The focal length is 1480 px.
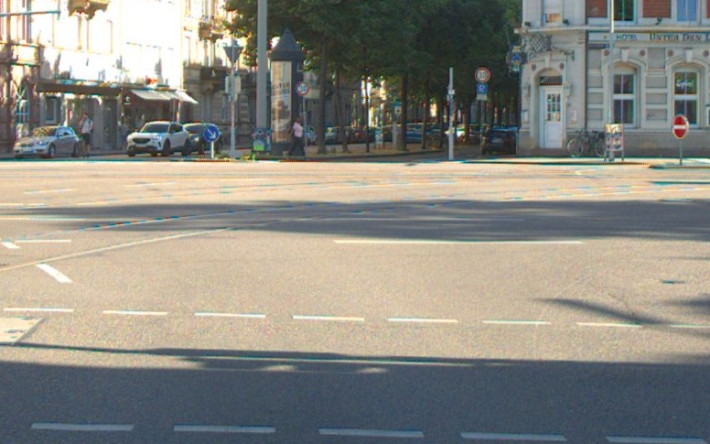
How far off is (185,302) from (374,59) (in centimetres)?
6895

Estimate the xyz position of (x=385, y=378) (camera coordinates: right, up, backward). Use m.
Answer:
(0.17, -0.84, -8.52)

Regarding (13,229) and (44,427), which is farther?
(13,229)

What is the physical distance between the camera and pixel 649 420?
24.9 feet

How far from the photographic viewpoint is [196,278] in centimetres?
1288

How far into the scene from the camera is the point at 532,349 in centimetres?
959

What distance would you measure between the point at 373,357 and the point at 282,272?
4576 mm

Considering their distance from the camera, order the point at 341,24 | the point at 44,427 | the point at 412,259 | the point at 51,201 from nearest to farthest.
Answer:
1. the point at 44,427
2. the point at 412,259
3. the point at 51,201
4. the point at 341,24

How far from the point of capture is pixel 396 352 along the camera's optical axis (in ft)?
30.7

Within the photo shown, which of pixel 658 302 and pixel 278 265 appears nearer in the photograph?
pixel 658 302

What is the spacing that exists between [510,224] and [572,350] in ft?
32.4

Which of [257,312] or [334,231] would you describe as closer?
[257,312]

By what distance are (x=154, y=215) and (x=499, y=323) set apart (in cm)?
1016

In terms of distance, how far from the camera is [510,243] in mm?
16987

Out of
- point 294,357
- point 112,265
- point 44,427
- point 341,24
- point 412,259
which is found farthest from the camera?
point 341,24

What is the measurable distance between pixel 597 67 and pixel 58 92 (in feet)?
104

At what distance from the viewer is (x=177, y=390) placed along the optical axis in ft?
26.0

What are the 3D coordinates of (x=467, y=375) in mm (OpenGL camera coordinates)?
(649, -843, -8697)

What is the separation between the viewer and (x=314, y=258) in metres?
15.0

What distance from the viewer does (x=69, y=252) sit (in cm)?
1495

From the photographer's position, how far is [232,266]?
45.8ft

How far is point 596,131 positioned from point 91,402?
5194 cm

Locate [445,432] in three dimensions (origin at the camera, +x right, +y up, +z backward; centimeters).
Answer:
(43, -95, -717)
